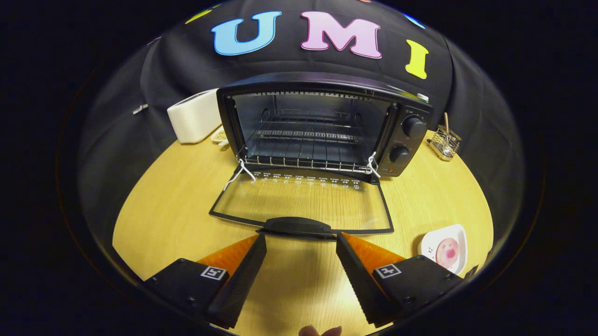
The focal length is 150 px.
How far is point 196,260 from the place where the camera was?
0.519 ft

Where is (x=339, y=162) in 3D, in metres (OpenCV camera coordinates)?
(0.059, -0.021, 0.244)

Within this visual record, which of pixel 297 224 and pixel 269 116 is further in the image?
pixel 269 116

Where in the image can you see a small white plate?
(460, 233)

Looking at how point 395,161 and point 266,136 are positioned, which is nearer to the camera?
point 395,161

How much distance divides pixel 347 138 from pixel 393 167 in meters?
0.127

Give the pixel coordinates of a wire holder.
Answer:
(444, 143)

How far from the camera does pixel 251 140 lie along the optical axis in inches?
11.49

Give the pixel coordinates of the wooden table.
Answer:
(168, 210)

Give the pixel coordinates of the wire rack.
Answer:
(306, 135)

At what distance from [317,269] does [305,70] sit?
28.69 inches

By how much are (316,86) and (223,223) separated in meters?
0.270

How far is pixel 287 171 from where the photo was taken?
300 millimetres

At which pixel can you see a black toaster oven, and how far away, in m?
[410, 140], 0.204 m

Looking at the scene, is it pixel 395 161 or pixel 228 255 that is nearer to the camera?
pixel 228 255

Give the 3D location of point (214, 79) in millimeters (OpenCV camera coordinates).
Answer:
(-407, -497, 477)

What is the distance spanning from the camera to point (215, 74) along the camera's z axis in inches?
18.02

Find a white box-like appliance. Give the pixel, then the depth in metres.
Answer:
[194, 117], 0.332 metres

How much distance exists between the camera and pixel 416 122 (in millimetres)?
167

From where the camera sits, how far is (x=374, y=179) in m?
0.237

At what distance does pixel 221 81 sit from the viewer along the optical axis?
49.8cm

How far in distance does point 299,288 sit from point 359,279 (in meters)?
0.125

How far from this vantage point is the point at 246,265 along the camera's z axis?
8.4 centimetres
